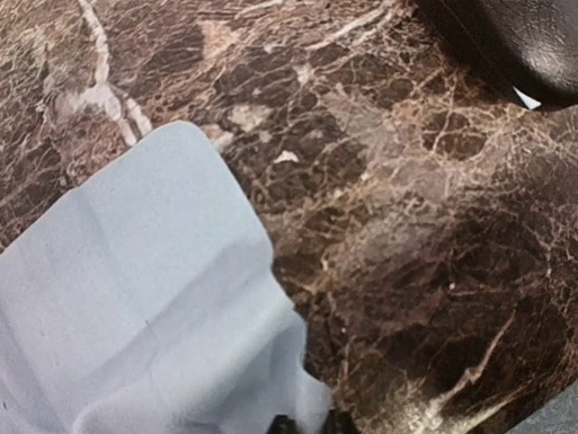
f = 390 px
The distance between the lens and point (423, 123) is 10 cm.
Point (423, 123) lies at a distance from point (142, 386) of about 11 cm.
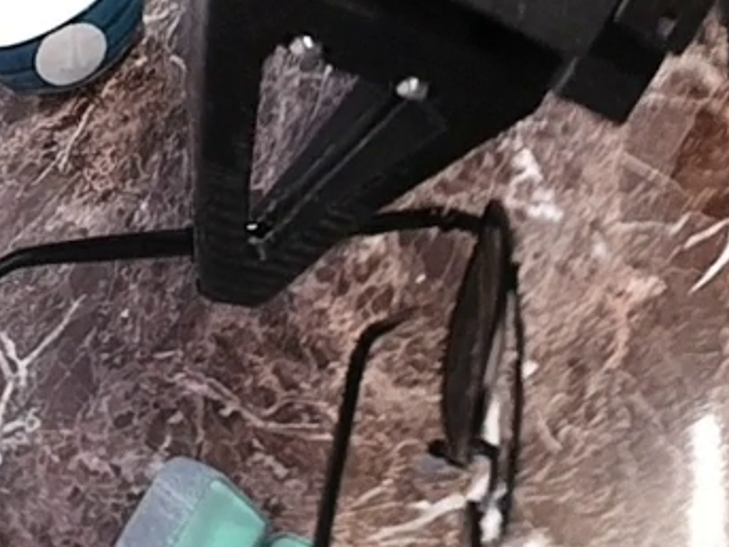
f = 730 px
The distance between the lens and point (485, 528) is 25 cm.
Point (693, 13) lies at a distance from point (358, 362) of about 22 cm.
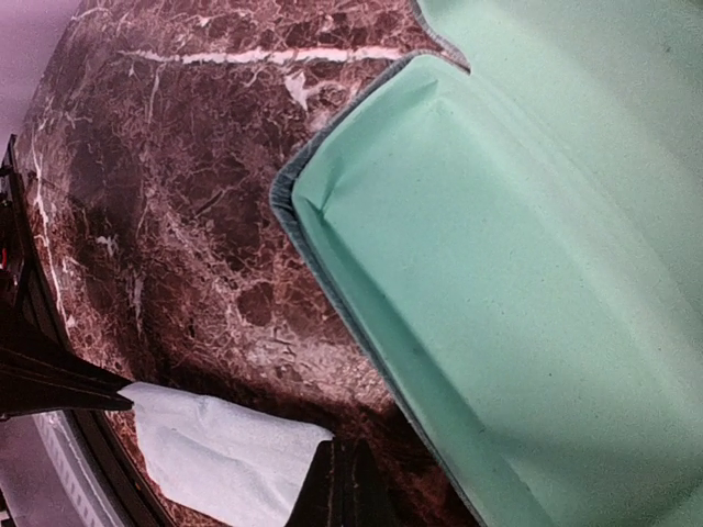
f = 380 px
The distance between the lens and point (602, 331) is 8 cm.
Point (58, 287) lies at a distance from point (491, 500) of about 29 cm.
